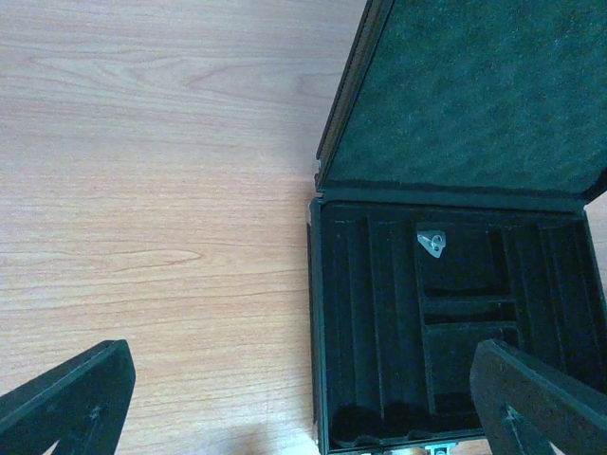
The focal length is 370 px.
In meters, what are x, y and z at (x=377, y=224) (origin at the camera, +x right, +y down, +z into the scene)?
(0.073, -0.005, 0.348)

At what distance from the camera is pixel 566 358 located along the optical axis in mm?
351

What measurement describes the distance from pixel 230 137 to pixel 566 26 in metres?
0.26

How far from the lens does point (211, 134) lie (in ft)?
1.15

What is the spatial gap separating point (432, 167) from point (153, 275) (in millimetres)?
253

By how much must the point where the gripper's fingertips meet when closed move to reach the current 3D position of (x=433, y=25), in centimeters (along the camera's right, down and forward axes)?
(7.4, -14.9, 11.0)

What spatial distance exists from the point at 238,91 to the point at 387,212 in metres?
0.19

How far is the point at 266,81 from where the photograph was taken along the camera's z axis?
0.38m

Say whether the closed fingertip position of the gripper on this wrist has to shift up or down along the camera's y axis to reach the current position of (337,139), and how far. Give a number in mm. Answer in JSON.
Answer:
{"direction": "up", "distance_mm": 100}

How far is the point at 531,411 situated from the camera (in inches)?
2.82

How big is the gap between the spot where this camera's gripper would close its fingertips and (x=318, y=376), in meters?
0.21

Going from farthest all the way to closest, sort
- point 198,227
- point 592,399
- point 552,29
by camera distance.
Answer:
point 198,227 → point 552,29 → point 592,399

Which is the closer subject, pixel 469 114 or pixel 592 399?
pixel 592 399

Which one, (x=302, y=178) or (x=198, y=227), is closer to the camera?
(x=198, y=227)

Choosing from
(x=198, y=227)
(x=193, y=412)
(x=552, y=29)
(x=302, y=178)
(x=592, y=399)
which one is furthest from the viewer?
(x=302, y=178)

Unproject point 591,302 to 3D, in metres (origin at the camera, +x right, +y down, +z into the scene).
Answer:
(0.291, 0.073, 0.366)

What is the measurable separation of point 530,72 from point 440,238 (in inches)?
6.55

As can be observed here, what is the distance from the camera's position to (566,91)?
10.32 inches

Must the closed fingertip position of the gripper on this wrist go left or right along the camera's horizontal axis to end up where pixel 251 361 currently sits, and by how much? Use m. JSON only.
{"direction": "left", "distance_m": 0.041}

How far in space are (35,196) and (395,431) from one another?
34.6cm

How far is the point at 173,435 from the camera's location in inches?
11.15

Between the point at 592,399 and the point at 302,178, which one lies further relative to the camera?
the point at 302,178

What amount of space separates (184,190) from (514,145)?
286 mm

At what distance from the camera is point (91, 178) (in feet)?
1.04

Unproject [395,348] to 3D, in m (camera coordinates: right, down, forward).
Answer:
(0.084, 0.104, 0.324)

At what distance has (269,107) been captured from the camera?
371 mm

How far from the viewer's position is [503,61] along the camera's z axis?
0.23 meters
